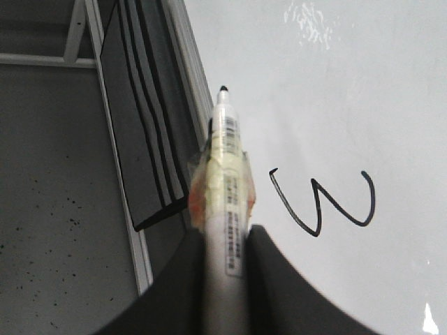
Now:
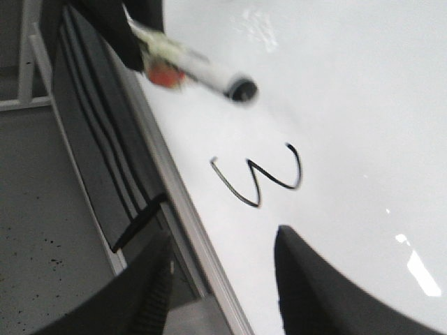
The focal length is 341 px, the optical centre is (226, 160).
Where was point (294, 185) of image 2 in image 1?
[363, 221]
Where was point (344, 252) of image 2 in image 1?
[408, 308]
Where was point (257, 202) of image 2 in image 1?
[315, 229]
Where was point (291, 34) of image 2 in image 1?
[394, 50]
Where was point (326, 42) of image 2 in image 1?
[436, 67]
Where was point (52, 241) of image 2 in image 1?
[73, 202]
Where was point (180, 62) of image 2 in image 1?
moved
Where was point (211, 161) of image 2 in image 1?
[271, 172]
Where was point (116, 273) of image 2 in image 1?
[134, 251]
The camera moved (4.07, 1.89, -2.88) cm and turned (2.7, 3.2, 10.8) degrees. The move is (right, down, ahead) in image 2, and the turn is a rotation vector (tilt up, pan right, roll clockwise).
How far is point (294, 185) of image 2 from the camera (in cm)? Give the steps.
Match in image 1: (363, 221)
Lens distortion: small
With the camera's turn undone = (363, 221) rotated by (-2.7, -3.2, -10.8) degrees = (353, 211)
Parallax in x = 353 - 294 = 59 px
Pixels from centre = 353 - 226 = 127 px
Depth = (focal length * move right - pixels from centre * move ahead) / parallax = (341 * 4.07 - 127 * (-2.88)) / 59 = (1387.87 - (-365.76)) / 59 = 1753.63 / 59 = 29.7 cm
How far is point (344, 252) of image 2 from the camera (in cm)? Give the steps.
Match in image 1: (408, 308)
Lens distortion: small
With the camera's turn undone = (408, 308) rotated by (-2.7, -3.2, -10.8) degrees = (413, 288)
Parallax in x = 413 - 344 = 69 px
Pixels from centre = 413 - 226 = 187 px
Depth = (focal length * move right - pixels from centre * move ahead) / parallax = (341 * 4.07 - 187 * (-2.88)) / 69 = (1387.87 - (-538.56)) / 69 = 1926.43 / 69 = 27.9 cm
